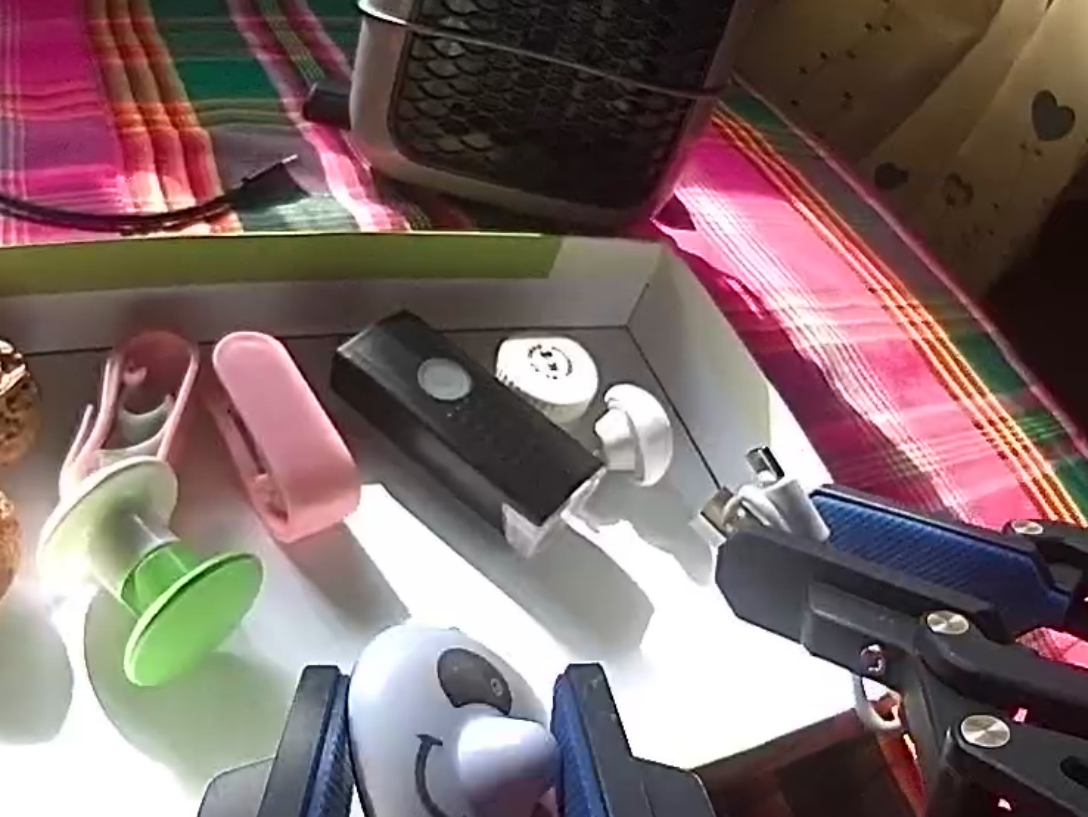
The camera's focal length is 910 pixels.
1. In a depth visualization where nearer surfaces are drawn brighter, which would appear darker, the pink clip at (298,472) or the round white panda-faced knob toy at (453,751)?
The pink clip.
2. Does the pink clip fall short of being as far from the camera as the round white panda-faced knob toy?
No.
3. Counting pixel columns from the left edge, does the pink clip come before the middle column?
Yes.
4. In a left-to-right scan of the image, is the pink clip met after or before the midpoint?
Before.
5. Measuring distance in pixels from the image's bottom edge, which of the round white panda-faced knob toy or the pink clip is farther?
The pink clip.
